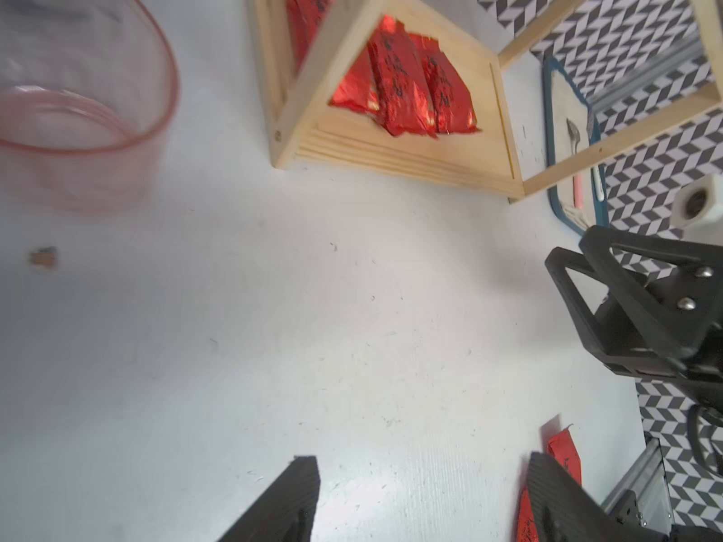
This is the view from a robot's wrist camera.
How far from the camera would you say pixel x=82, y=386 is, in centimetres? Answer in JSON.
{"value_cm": 16.4}
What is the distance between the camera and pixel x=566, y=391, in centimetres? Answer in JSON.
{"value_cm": 38.5}
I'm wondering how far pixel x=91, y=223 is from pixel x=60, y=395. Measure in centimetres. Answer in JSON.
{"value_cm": 7.8}
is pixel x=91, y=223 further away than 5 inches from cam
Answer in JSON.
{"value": true}
